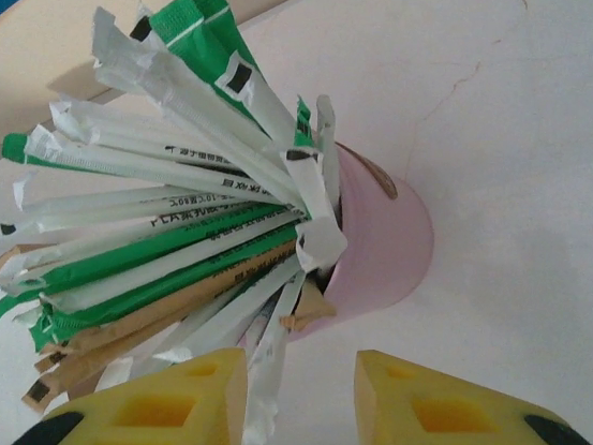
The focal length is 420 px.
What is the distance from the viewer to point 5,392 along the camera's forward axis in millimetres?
491

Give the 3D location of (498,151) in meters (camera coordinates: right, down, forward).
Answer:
(0.133, -0.047, 0.277)

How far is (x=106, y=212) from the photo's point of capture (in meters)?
0.177

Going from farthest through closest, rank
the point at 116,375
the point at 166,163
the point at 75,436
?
1. the point at 166,163
2. the point at 116,375
3. the point at 75,436

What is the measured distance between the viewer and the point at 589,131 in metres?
0.253

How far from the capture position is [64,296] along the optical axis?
0.157 meters

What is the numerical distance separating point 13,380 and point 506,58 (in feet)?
1.950

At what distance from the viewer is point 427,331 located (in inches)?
11.54

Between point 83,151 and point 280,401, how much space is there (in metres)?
0.261

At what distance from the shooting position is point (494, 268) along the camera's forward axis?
0.274 meters

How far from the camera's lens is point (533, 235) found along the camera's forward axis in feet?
0.867

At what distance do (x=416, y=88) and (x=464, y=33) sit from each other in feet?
0.156

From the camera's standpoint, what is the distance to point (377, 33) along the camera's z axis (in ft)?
1.056

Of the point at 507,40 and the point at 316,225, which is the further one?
the point at 507,40

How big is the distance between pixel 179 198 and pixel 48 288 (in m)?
0.069

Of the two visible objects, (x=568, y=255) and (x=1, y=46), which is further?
(x=1, y=46)

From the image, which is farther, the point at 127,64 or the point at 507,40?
the point at 507,40

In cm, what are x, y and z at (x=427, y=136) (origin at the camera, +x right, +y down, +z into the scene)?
(9.3, -6.1, 30.0)

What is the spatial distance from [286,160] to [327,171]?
0.095 feet

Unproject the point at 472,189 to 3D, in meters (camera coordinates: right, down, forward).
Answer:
(0.119, -0.022, 0.284)

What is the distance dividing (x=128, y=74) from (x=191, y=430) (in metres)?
0.091

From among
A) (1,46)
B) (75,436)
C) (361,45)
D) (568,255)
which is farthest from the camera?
(1,46)

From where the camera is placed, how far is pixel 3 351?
0.495m
